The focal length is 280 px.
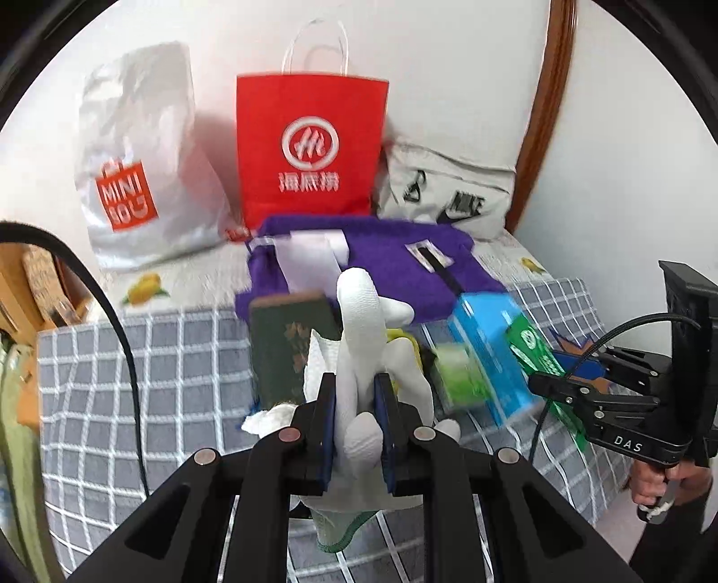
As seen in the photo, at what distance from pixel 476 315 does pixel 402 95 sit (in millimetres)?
484

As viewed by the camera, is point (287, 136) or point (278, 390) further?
point (287, 136)

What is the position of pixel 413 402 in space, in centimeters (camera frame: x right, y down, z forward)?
(2.9, 4.4, 12.6)

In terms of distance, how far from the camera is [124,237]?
28.3 cm

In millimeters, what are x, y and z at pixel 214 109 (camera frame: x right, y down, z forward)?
(-258, -375, 358)

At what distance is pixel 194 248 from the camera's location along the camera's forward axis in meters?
0.38

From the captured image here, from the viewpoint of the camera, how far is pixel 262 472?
0.196ft

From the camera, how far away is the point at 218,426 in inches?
8.59

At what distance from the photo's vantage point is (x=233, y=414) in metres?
0.23

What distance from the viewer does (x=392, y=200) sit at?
47.1 cm

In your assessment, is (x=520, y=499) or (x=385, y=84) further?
(x=385, y=84)

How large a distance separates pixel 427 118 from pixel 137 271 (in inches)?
25.69

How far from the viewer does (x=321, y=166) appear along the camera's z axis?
390mm

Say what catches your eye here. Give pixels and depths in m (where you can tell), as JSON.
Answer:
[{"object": "white glove", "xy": [361, 358], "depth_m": 0.111}, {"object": "red paper bag", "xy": [309, 144], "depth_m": 0.359}, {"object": "white MINISO bag", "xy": [134, 170]}]

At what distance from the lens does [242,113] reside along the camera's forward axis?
0.984 ft

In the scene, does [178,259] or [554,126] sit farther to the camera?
[554,126]

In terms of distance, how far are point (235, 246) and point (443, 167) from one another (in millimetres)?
397

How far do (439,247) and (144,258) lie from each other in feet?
1.66
